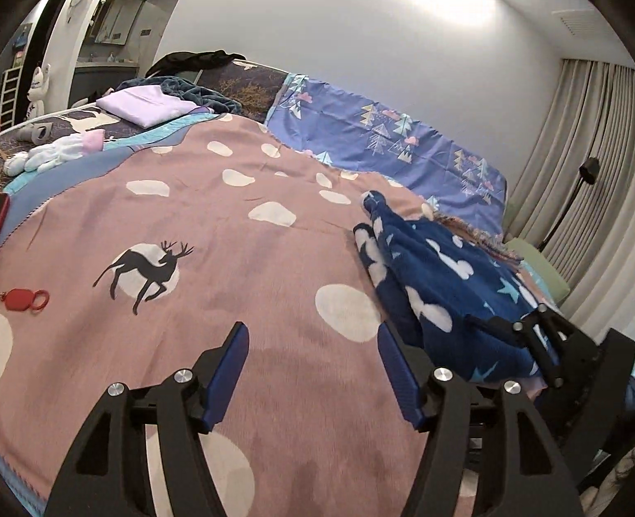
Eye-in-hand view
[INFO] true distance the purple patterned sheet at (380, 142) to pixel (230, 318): 1228 mm
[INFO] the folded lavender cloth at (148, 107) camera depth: 480 mm
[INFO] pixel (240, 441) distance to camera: 113 mm
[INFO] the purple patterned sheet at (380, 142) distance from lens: 1163 mm
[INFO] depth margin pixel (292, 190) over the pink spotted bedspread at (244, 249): 199 mm
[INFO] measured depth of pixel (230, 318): 184 mm
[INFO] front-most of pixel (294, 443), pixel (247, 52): pixel (294, 443)
